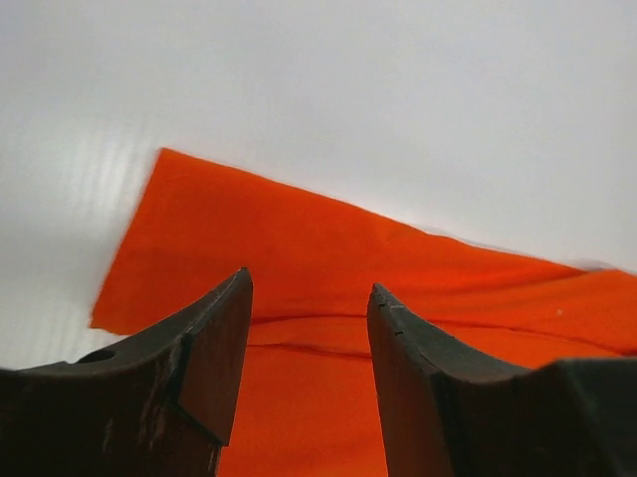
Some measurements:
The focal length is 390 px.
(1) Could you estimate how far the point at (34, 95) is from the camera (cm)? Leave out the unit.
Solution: 18.5
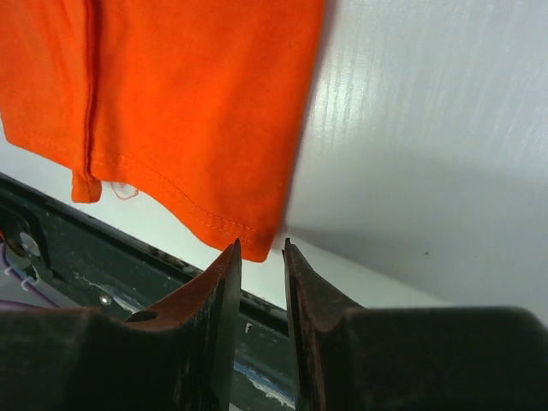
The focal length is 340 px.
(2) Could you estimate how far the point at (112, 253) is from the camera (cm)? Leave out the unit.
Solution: 27.6
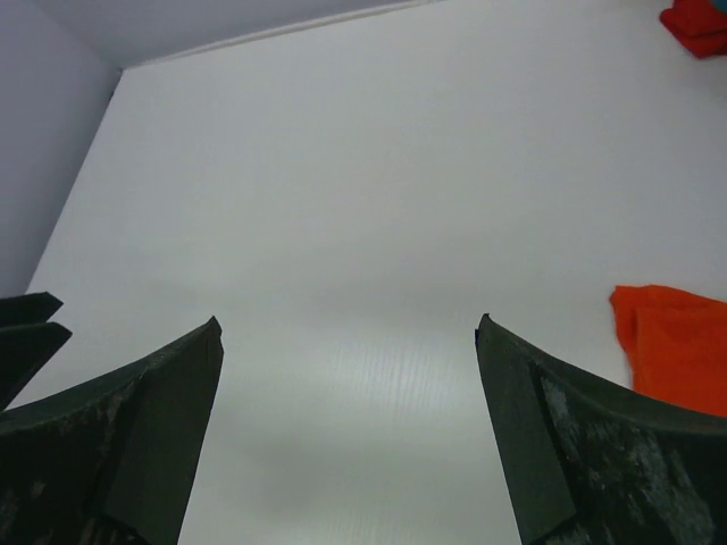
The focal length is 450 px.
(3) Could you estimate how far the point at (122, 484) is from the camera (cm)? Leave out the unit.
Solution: 9.0
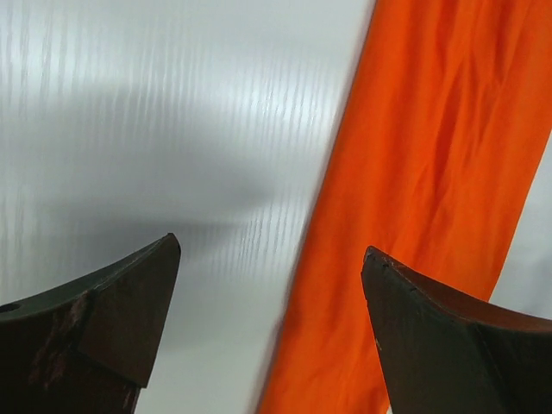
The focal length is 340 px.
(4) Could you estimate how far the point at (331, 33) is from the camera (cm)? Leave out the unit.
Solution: 17.4
